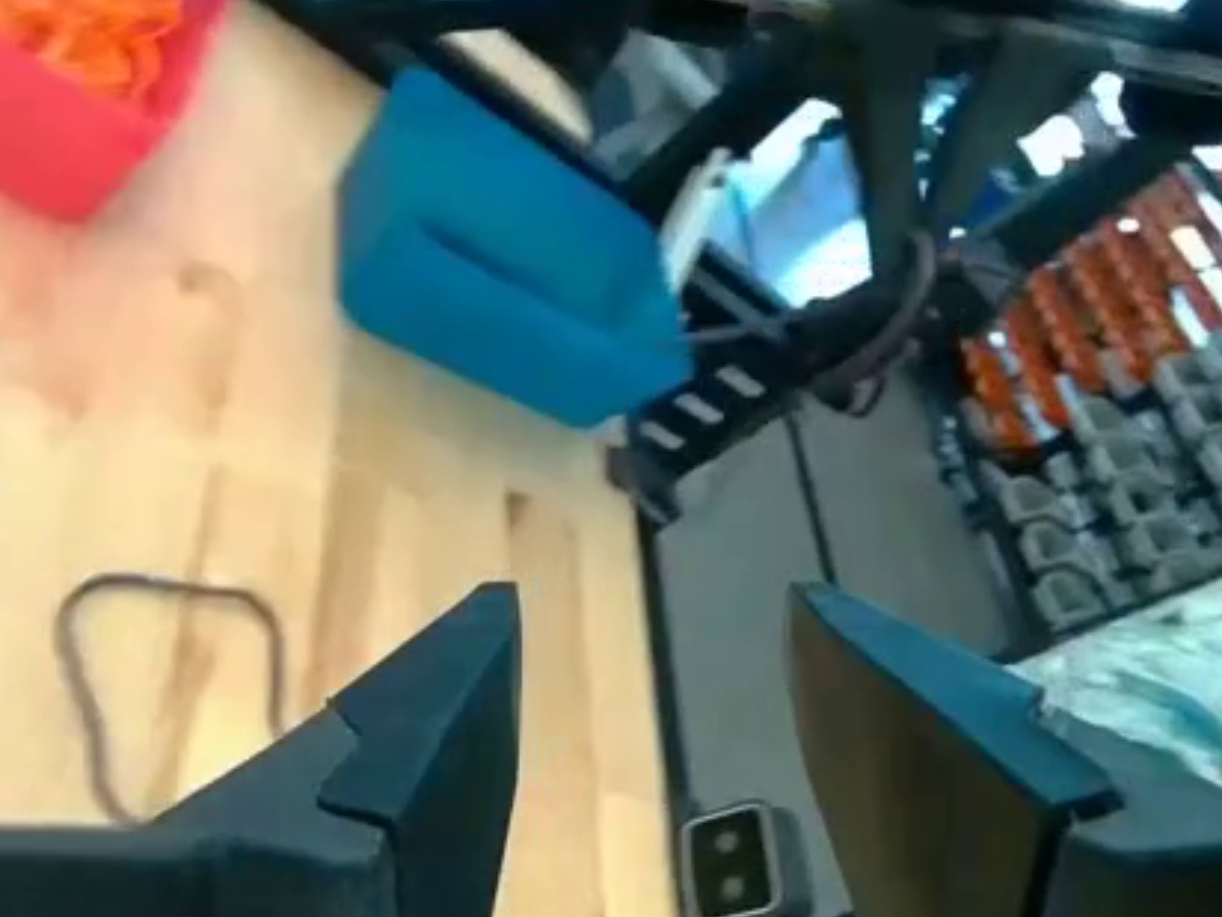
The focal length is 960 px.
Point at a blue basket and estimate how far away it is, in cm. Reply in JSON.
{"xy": [470, 200], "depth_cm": 53.4}
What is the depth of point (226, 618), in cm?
32.7
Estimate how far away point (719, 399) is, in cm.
77.9
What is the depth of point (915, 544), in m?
3.036
